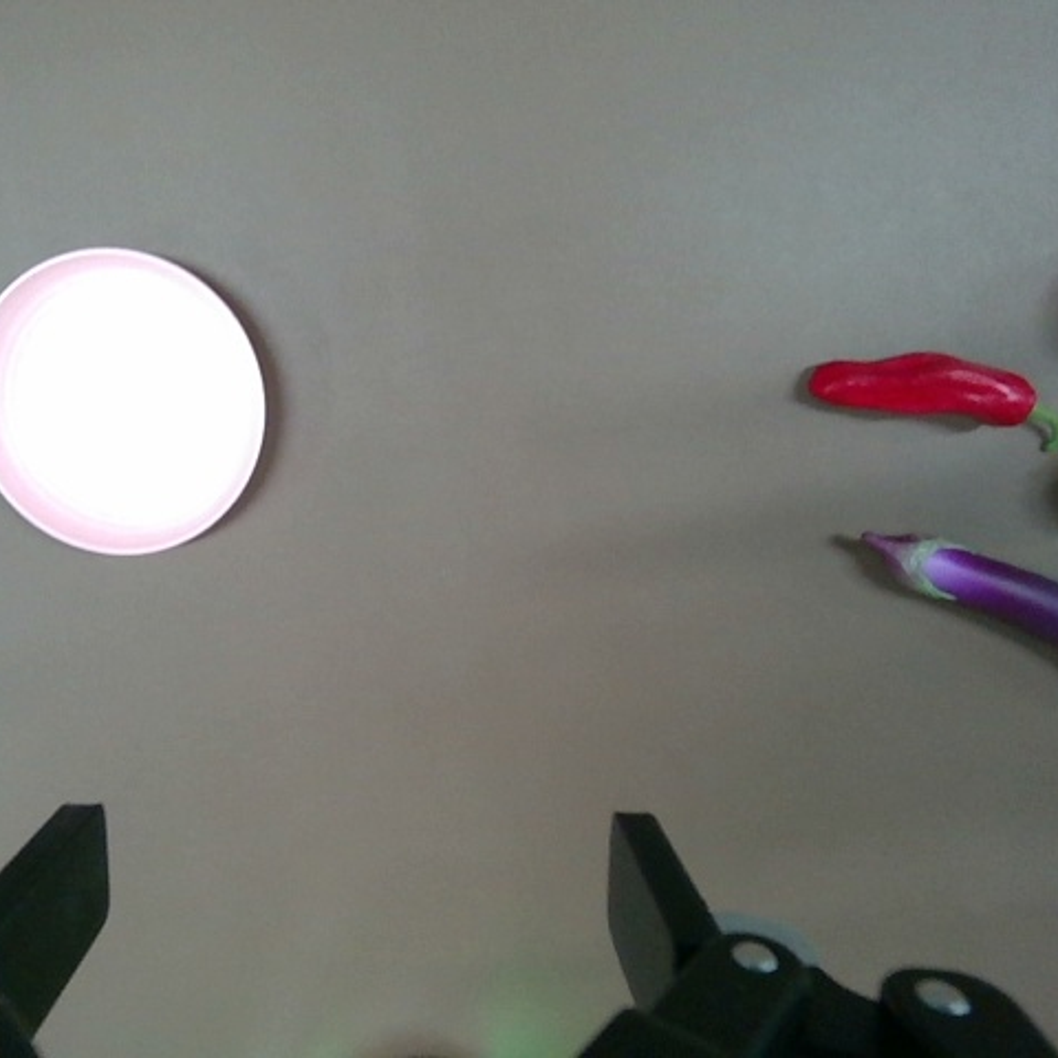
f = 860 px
gripper aperture needed for the chili at (922, 389)?
Maybe 4.1 cm.

Distance, the pink plate at (115, 400) to the chili at (922, 389)?
~52.1 cm

